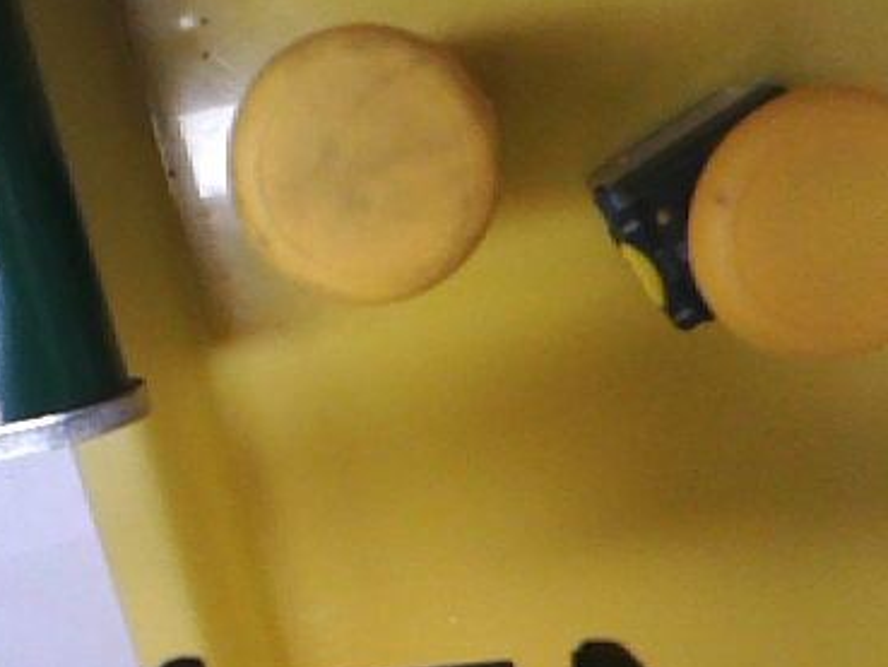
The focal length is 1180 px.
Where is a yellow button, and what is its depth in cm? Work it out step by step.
Location: (831, 203)
Endpoints: (827, 87), (827, 352)
Span in the image = 352 - 87 = 265 px
Actual span ~ 3.7 cm
Depth = focal length * actual span / span in the image = 1180 * 3.7 / 265 = 16.5 cm
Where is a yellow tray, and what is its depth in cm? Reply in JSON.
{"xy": [879, 559], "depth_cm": 26.2}
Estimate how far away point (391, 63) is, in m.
0.161
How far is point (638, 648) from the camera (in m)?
0.265
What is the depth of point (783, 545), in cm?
26.1
